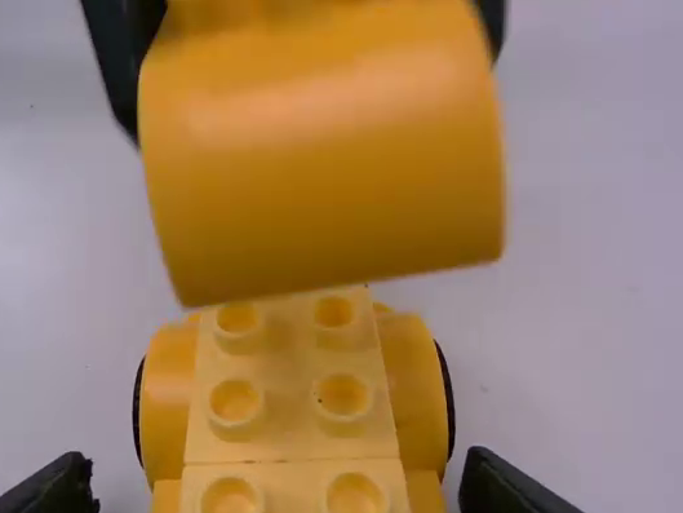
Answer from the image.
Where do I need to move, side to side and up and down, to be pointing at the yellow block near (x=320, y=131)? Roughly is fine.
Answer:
The sideways and vertical offset from the gripper's axis to the yellow block near (x=320, y=131) is 0.00m to the right and 0.07m up.
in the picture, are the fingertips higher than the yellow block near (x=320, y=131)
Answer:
No.
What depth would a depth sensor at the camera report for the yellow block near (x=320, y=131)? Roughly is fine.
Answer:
Looking through the camera, the yellow block near (x=320, y=131) is about 0.04m away.
